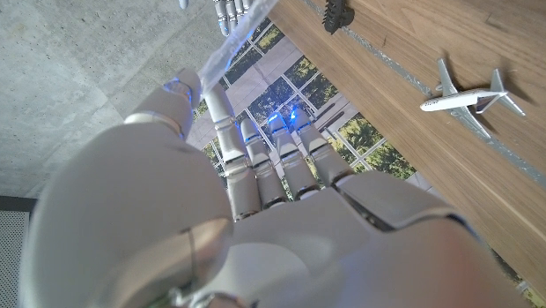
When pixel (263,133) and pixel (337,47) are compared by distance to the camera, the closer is pixel (337,47).
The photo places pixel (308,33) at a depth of 63.3 centimetres.
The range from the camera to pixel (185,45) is 92.3 centimetres.
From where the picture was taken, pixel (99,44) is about 76.7 centimetres away.
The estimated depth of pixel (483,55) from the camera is 23.2 centimetres.
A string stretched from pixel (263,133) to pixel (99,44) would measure 71.0 centimetres.
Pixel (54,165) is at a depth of 99.5 centimetres.
